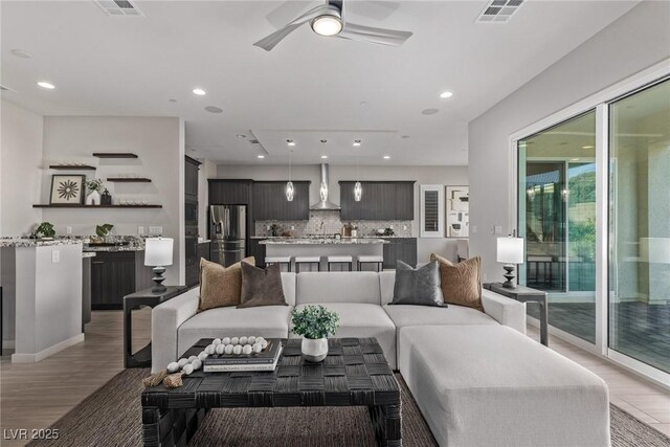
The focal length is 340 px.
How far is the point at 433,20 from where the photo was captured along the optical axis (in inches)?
111

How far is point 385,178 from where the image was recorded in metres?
9.51

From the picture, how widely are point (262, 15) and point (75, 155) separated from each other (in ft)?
14.0

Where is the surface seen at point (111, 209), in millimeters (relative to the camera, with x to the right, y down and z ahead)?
(-3452, -210, 5289)

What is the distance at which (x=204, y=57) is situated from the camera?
341cm

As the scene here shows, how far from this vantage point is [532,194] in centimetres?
433

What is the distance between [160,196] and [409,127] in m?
4.20

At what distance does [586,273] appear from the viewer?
3434 mm

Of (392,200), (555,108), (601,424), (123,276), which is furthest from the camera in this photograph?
(392,200)

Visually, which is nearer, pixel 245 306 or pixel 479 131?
pixel 245 306

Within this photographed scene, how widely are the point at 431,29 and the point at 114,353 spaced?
4.15 m

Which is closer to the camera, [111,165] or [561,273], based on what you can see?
[561,273]

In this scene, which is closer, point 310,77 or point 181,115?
point 310,77

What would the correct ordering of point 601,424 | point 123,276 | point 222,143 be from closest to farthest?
point 601,424
point 123,276
point 222,143

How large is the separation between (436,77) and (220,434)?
392 centimetres

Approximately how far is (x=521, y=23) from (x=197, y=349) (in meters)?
3.52

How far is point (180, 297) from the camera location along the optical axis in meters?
2.95

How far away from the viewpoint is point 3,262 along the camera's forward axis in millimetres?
3232

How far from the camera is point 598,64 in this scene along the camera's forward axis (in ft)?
10.1

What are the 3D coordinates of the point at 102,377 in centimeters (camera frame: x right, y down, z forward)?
(-187, 124, 275)

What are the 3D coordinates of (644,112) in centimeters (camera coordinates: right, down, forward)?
(255, -92, 283)

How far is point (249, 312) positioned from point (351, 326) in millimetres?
866

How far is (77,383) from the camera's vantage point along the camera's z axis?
2646mm
